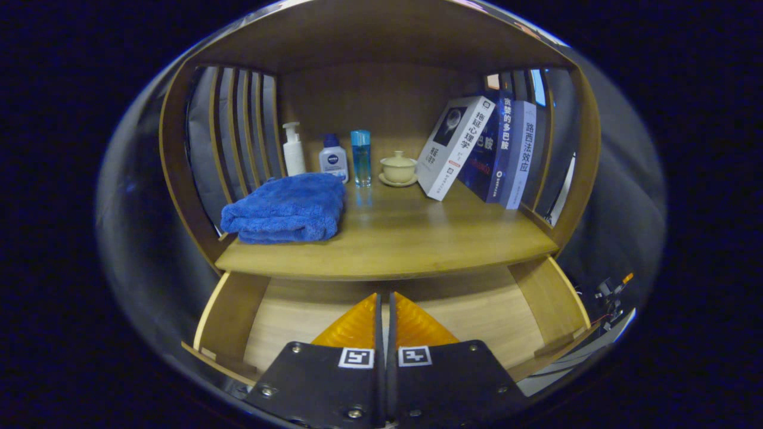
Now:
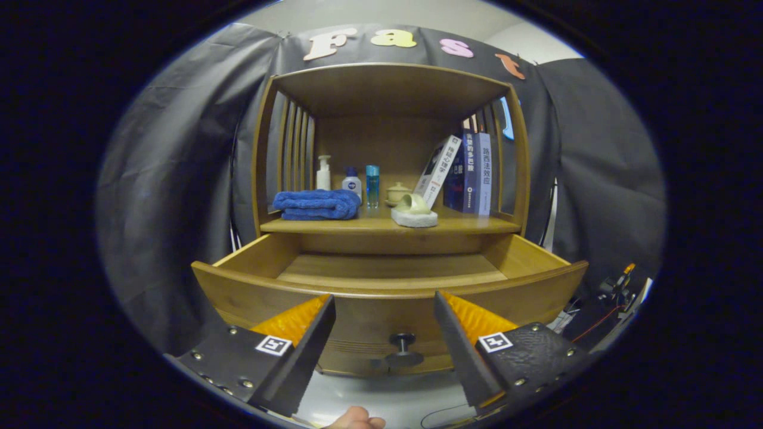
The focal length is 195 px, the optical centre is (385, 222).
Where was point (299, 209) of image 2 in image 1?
[255, 233]
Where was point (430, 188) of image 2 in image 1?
[446, 170]
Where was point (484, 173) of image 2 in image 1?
[523, 156]
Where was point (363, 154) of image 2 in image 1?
[347, 111]
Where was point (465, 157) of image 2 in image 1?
[500, 129]
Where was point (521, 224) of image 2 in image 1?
[561, 244]
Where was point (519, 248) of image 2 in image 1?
[549, 277]
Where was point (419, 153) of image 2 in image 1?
[426, 108]
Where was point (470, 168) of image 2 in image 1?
[503, 145]
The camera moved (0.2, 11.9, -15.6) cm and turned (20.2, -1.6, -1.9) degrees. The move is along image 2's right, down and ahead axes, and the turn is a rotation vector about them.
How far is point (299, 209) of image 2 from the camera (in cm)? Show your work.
Match in image 1: (255, 233)
Lens distortion: too large to triangulate
Depth: about 36.8 cm
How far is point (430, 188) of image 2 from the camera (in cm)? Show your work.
Match in image 1: (446, 170)
Lens distortion: too large to triangulate
Depth: about 49.2 cm
